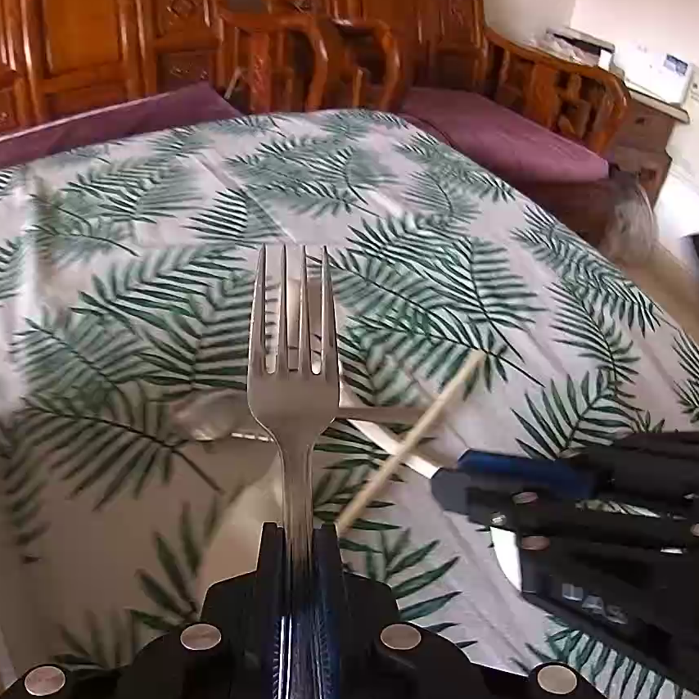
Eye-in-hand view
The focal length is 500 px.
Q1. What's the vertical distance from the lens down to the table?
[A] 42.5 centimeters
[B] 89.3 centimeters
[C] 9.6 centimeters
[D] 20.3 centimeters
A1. [D]

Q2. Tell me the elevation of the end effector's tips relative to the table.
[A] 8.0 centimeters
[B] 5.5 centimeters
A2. [A]

